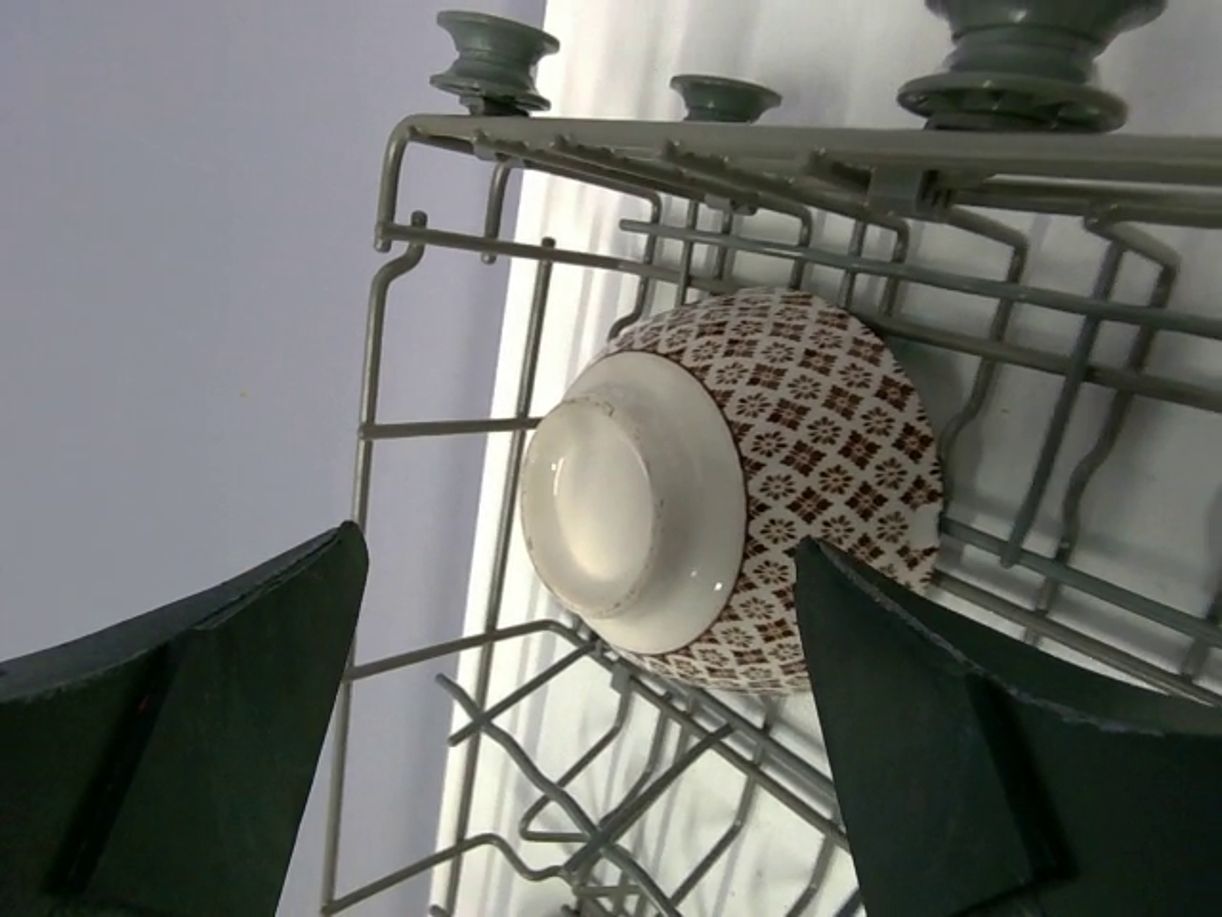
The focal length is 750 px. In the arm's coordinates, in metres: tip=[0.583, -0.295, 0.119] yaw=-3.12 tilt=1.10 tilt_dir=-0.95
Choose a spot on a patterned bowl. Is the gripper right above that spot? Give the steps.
Patterned bowl: pixel (749, 421)
Going straight down, the gripper lands at: (663, 540)
Error right in the picture ≈ 0.012 m
Error up in the picture ≈ 0.026 m
Picture right, in the arm's axes = (cos(yaw), sin(yaw)) = (cos(-3.12), sin(-3.12)) = (-1.000, -0.022)
Picture up, in the arm's axes = (-sin(yaw), cos(yaw)) = (0.022, -1.000)
Move = error right × picture right + error up × picture up = 0.012 × (-1.000, -0.022) + 0.026 × (0.022, -1.000) = (-0.011, -0.026) m
Target = tip + move = (0.583, -0.295) + (-0.011, -0.026) = (0.572, -0.321) m
Length of the move = √((-0.011)² + (-0.026)²) = 0.028 m
Lined up (within 0.02 m)? 0.028 ≥ 0.02, so no
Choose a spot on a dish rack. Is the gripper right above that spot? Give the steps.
Dish rack: pixel (986, 297)
Going straight down, the gripper lands at: (663, 540)
Error right in the picture ≈ 0.041 m
Error up in the picture ≈ 0.056 m
Picture right, in the arm's axes = (cos(yaw), sin(yaw)) = (cos(-3.12), sin(-3.12)) = (-1.000, -0.022)
Picture up, in the arm's axes = (-sin(yaw), cos(yaw)) = (0.022, -1.000)
Move = error right × picture right + error up × picture up = 0.041 × (-1.000, -0.022) + 0.056 × (0.022, -1.000) = (-0.040, -0.057) m
Target = tip + move = (0.583, -0.295) + (-0.040, -0.057) = (0.543, -0.352) m
Length of the move = √((-0.040)² + (-0.057)²) = 0.070 m
Lined up (within 0.02 m)? 0.070 ≥ 0.02, so no
